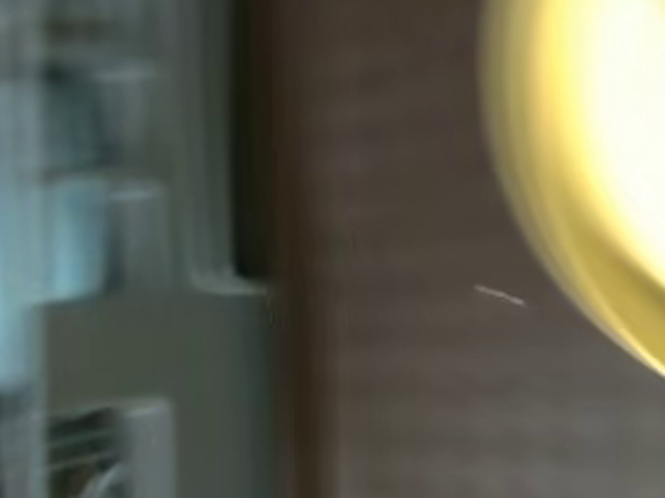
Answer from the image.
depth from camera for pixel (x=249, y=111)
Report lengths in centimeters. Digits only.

29.5

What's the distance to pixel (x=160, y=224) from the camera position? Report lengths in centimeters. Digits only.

27.1

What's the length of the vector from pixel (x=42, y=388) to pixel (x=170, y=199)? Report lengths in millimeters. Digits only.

73

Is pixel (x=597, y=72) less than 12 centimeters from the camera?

Nope.

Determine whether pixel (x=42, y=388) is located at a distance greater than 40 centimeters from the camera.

Nope.

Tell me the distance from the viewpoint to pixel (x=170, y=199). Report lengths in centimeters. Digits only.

27.4

